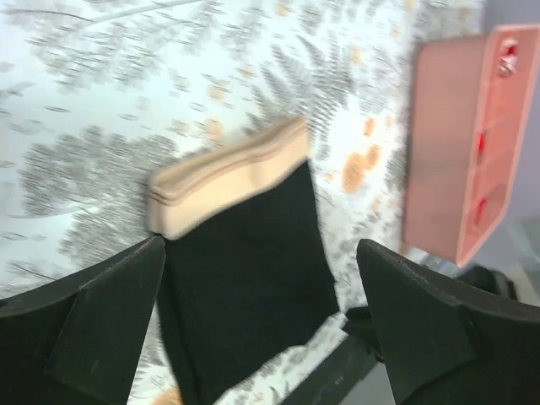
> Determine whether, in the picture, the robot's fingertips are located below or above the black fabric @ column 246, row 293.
above
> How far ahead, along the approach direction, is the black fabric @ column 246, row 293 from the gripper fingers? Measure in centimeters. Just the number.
4.4
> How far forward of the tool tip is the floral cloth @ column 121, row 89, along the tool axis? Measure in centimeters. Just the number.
9.0
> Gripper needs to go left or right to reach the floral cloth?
left
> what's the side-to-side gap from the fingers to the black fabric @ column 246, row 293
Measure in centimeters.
1.3 to the left
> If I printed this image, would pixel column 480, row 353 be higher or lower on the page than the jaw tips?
lower
